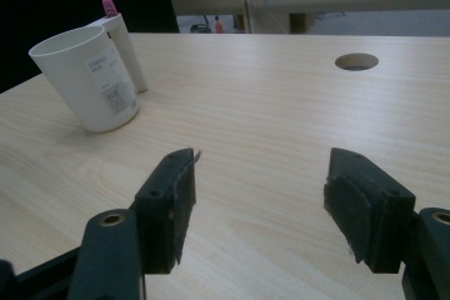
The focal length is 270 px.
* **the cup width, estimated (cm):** 7.2
